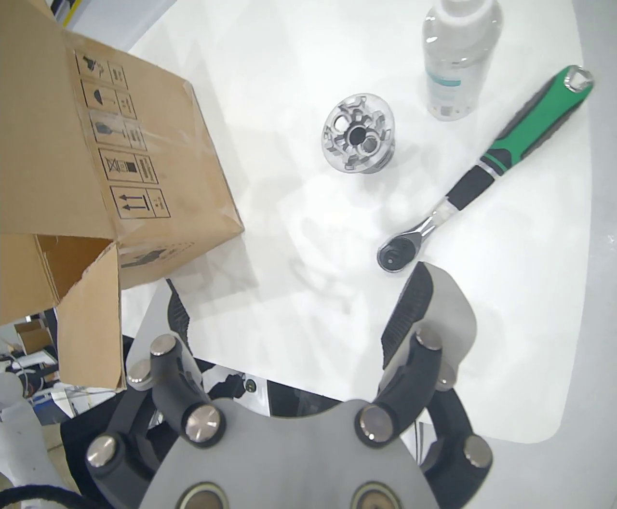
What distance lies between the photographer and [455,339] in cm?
7.8

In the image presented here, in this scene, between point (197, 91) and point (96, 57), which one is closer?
point (96, 57)

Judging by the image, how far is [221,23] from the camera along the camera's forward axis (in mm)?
285

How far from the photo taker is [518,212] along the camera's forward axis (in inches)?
6.96

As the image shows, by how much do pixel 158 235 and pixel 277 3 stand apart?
29.4cm

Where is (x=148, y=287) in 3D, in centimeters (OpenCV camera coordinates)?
(-33.6, 7.5, 51.9)

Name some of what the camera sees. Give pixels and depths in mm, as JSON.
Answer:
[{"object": "spool", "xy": [359, 140], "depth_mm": 180}, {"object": "bottle", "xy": [457, 62], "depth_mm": 112}, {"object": "wrench", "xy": [487, 164], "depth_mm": 167}]

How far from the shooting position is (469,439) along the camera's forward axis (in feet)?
0.209

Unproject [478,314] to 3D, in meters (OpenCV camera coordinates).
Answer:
(0.165, 0.055, 0.205)

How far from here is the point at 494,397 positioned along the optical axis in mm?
209

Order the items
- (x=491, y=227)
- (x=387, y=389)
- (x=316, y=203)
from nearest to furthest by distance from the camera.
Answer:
(x=387, y=389), (x=491, y=227), (x=316, y=203)

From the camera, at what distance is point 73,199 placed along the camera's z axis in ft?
0.591

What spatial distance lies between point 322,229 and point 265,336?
0.622 feet

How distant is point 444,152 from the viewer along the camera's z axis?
19.5 centimetres

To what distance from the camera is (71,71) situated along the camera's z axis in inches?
7.52

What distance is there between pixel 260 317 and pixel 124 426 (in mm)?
283

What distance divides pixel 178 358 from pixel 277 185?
24.6cm

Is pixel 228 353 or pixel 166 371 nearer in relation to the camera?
pixel 166 371
